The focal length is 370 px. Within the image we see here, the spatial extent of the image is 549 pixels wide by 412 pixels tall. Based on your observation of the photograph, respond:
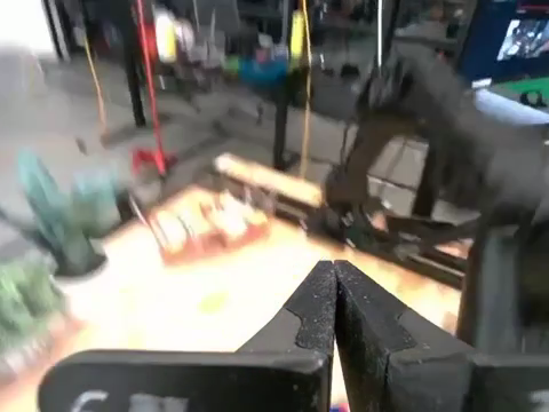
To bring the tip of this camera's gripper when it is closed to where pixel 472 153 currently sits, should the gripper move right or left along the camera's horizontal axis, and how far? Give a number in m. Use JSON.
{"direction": "right", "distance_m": 0.131}

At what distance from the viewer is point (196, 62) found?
7.444ft

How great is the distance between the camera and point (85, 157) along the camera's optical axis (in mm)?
2872

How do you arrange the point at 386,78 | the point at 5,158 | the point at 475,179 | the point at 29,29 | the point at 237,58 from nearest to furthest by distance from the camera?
the point at 475,179 < the point at 386,78 < the point at 237,58 < the point at 5,158 < the point at 29,29

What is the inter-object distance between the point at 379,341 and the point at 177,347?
21.88 inches

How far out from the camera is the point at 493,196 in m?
0.230

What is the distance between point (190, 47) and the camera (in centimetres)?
242.4

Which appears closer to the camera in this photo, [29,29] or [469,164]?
[469,164]

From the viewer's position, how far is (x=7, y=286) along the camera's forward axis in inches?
18.41

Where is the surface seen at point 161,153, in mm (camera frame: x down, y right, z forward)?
(-351, -758, 2552)

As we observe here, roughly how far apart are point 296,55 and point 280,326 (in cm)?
271.1

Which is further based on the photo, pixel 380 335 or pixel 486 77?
pixel 486 77

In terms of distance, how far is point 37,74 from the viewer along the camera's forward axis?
4.134 meters

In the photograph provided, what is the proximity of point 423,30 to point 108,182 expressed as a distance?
3.295m

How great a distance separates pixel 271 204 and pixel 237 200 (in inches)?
3.02

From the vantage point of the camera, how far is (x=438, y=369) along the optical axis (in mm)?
41

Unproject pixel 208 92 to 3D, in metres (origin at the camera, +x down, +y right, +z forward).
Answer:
(-1.209, -0.694, 3.992)

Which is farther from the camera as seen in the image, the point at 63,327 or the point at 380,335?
the point at 63,327

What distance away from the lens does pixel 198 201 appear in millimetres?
843

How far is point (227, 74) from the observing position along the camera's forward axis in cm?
214.2

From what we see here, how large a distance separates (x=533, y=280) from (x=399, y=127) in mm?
300

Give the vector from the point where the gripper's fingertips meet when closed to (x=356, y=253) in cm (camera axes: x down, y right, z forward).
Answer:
(7.8, 15.3, 64.9)

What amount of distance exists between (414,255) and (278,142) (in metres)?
2.009

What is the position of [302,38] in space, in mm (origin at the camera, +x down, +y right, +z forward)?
(-1136, 192, 2509)

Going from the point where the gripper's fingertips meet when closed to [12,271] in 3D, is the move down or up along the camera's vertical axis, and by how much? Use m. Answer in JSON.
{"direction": "down", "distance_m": 0.064}

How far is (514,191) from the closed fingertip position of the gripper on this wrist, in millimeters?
183

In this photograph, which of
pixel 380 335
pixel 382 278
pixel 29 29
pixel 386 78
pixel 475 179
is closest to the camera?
pixel 380 335
